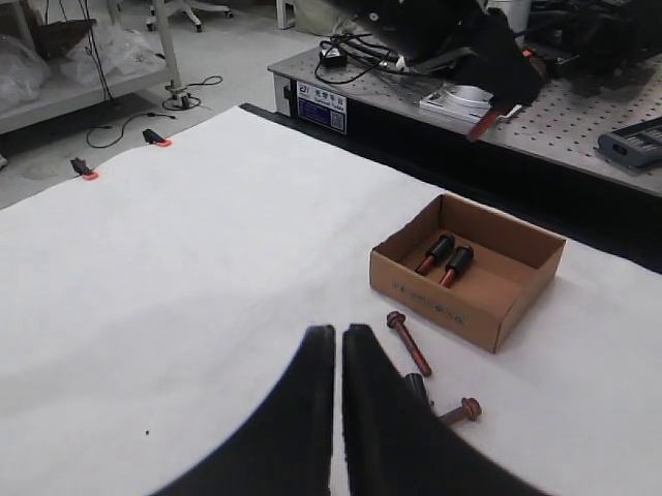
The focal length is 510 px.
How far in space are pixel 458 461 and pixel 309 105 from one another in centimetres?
88.4

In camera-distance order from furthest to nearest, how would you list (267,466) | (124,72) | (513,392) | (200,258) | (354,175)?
(124,72) → (354,175) → (200,258) → (513,392) → (267,466)

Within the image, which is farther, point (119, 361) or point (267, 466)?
point (119, 361)

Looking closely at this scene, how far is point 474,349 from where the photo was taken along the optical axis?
1.576 feet

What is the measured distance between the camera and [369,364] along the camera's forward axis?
3.74 inches

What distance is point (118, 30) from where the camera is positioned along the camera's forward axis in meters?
2.680

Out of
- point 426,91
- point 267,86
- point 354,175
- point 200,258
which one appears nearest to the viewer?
point 200,258

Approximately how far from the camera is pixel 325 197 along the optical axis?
2.246 ft

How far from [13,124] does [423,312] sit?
2289 mm

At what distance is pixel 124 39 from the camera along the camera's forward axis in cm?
262.3

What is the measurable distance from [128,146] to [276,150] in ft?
5.731

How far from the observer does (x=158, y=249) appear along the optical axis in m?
0.614

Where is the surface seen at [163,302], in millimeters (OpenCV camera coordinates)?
(-185, 83, 545)

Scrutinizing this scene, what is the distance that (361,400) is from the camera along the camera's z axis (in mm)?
84

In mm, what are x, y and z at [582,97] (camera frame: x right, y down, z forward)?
(381, -197, 783)

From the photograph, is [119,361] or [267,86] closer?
[119,361]

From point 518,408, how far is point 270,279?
11.11 inches

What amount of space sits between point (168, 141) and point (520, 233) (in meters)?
0.566

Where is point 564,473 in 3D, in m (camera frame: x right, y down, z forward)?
(0.174, 0.190, 0.387)

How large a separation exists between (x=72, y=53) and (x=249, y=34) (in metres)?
1.360

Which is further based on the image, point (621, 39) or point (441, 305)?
point (621, 39)

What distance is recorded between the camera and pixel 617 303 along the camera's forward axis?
51.8cm

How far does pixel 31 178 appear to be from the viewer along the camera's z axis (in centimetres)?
209.8
